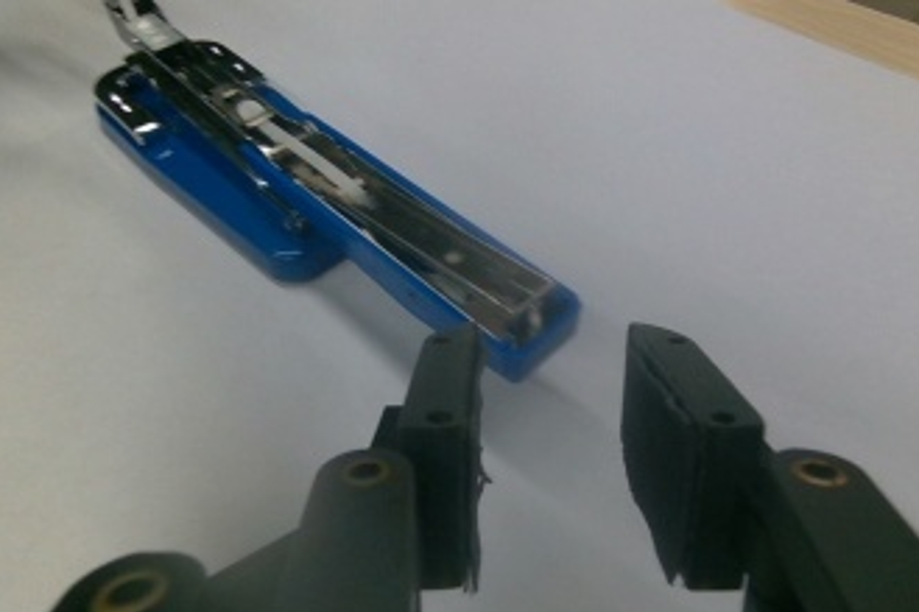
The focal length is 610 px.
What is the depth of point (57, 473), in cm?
15.1
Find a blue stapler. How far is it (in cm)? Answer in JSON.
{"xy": [291, 191], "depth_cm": 17.6}
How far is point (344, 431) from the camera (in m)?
0.160
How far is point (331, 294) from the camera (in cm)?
18.8
